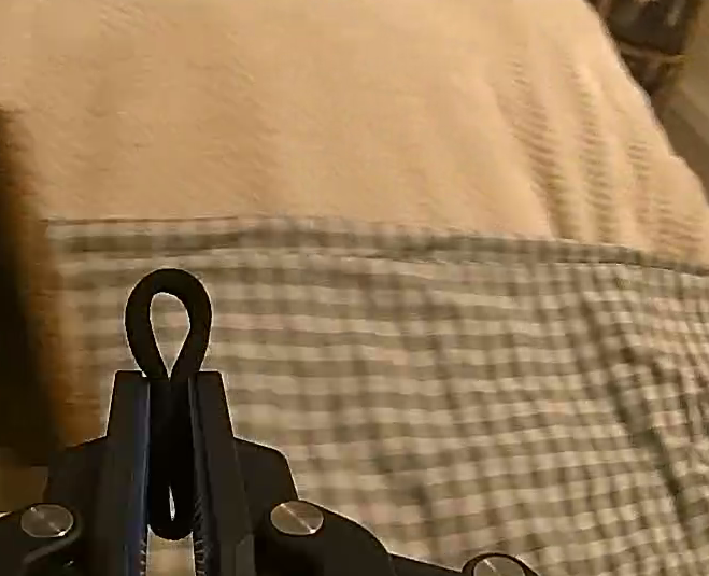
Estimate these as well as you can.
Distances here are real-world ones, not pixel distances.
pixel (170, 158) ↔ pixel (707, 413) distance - 0.415 metres.
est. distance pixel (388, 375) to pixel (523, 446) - 0.091 metres.
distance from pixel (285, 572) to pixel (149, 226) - 0.315 metres.
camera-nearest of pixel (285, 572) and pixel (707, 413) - Pixel (285, 572).
